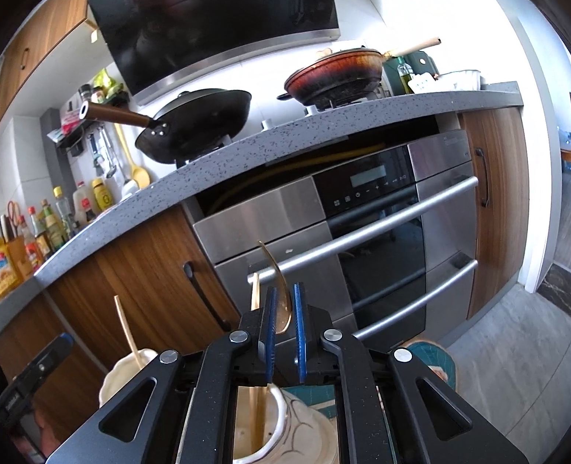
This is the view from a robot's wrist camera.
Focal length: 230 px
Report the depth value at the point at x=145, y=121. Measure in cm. 36.7 cm
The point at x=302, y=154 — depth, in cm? 43.5 cm
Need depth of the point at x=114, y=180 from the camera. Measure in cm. 74.8 cm
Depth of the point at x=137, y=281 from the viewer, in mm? 342 mm
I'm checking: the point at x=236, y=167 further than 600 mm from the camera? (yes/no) No
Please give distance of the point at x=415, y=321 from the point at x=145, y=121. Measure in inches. 30.6 in
